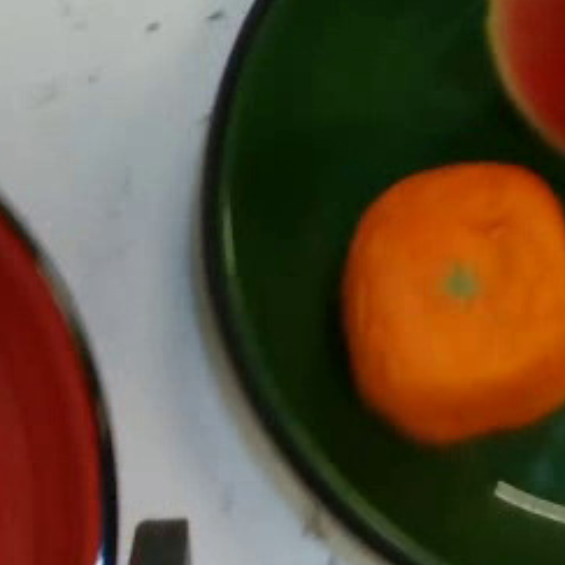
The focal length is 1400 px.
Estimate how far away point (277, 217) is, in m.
0.364
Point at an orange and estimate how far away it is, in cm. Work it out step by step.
Position in the image: (461, 291)
Edge pixels: (434, 171), (489, 431)
Size in pixels = √((489 − 434)² + (431 − 171)²) = 266 px
Physical size ≈ 6.3 cm
Depth = focal length × physical size ÷ size in pixels = 1400 × 6.3 ÷ 266 = 33.2 cm
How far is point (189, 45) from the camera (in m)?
0.394
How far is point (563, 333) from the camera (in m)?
0.317
